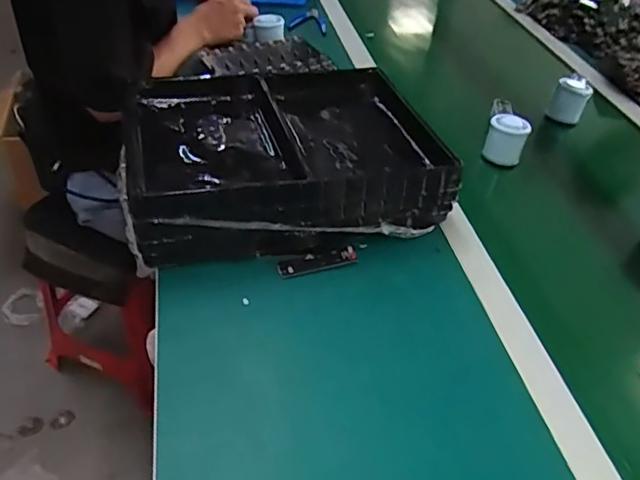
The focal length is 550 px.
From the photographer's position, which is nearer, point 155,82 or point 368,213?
point 368,213

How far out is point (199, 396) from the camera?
22.94 inches

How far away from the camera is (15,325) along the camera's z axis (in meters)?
1.40

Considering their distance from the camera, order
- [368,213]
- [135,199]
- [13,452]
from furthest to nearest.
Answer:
[13,452] > [368,213] > [135,199]

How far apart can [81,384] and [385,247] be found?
936 mm

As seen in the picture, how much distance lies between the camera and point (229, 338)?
22.99 inches

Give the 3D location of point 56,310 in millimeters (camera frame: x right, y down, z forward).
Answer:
(-601, 161, 1267)

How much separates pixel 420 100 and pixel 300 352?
1601 mm

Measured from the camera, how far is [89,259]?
103.3 centimetres

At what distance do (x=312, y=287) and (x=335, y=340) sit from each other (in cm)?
6.4

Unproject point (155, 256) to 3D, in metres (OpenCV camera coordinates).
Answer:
(-0.178, 0.018, 0.601)

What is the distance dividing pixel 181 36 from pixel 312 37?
32.1 centimetres

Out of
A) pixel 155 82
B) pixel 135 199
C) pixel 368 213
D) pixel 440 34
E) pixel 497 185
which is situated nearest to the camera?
pixel 135 199

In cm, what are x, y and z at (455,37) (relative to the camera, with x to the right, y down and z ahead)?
(42.6, -63.4, 174.1)

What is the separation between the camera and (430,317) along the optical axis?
644mm

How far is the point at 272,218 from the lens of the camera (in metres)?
0.60

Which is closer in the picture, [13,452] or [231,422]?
[231,422]

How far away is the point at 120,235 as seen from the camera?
1.01m

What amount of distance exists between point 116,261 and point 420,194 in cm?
63.3

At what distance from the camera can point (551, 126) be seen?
3.139ft

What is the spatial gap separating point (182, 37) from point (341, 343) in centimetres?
58.8

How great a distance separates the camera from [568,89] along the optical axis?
899 mm
